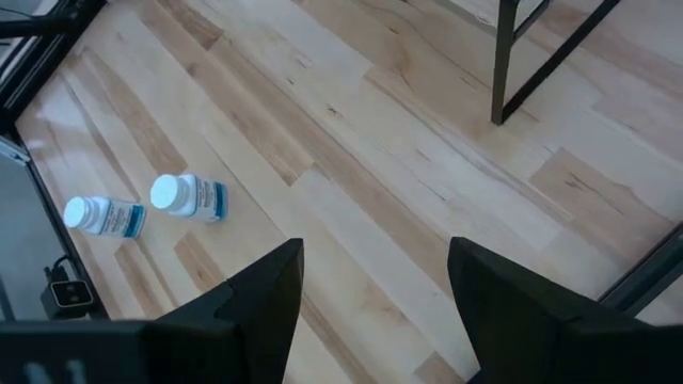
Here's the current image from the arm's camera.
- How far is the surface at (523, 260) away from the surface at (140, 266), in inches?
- ~19.0 inches
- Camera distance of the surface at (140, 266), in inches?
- ~18.8 inches
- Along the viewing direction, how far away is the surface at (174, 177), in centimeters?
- ~37.6 centimeters
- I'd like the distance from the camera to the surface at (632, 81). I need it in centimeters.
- ~31.0 centimeters
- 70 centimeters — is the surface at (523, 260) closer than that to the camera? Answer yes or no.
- yes
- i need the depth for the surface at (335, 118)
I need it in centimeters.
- ~41.2 centimeters
